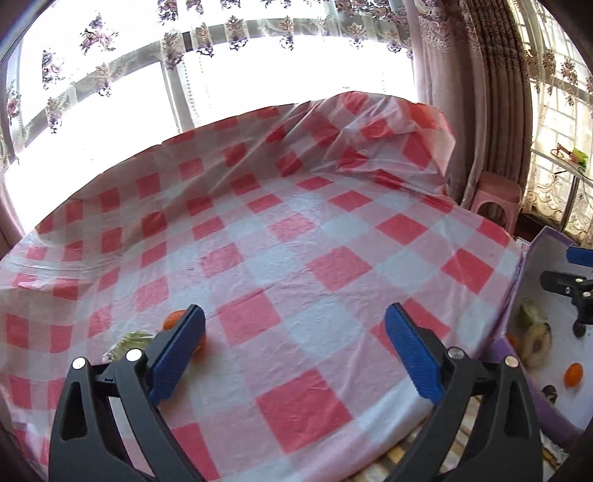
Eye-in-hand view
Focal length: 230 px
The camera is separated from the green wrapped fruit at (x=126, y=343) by 6.0 inches.
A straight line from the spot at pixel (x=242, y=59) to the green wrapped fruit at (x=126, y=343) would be 27.8 inches long.
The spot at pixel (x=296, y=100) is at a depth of 24.5 inches.
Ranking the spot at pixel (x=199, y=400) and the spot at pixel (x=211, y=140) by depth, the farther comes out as the spot at pixel (x=211, y=140).
